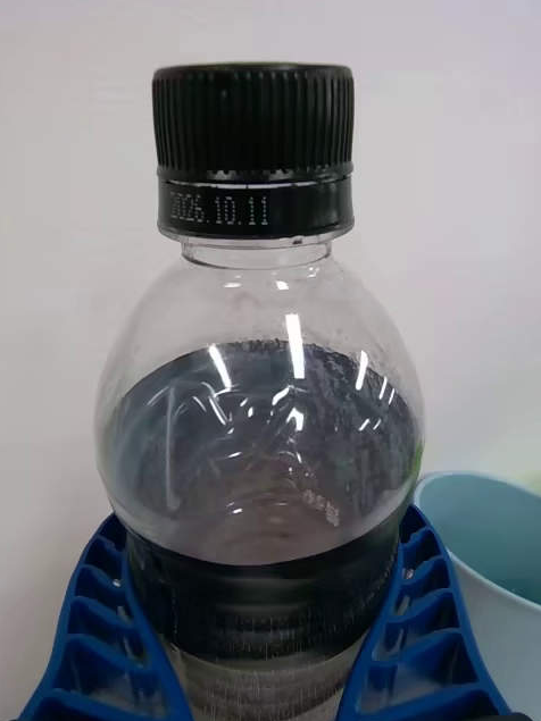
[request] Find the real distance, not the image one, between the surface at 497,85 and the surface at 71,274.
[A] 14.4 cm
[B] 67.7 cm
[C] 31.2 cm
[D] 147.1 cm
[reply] C
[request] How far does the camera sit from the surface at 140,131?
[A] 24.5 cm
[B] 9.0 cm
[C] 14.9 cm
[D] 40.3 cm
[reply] A
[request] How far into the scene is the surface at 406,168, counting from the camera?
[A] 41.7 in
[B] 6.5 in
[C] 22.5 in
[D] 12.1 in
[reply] D
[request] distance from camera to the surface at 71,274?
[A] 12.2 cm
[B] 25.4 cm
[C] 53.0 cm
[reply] B
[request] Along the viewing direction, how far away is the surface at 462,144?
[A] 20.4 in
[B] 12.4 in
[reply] B
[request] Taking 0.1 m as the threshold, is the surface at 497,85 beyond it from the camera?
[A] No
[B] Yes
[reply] B
